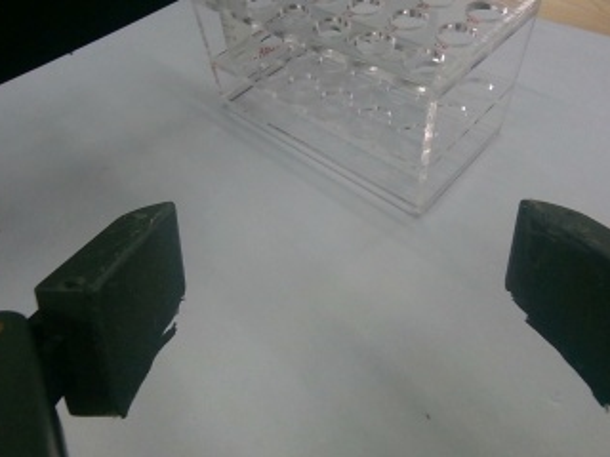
Query: The spot at pixel [405, 332] and the spot at pixel [500, 115]: which one is nearer to the camera?
Result: spot at pixel [405, 332]
Query: How far off is the spot at pixel [397, 358] from whoever took this picture (inches)? Just the number.
Result: 6.3
Query: how far away is the spot at pixel [502, 332] from the camera in this shot
I need it in inches. Just the number.
Result: 6.4
Query: How big is the depth gap between the spot at pixel [77, 92] and the spot at pixel [496, 280] (inches)? Just the number.
Result: 5.0
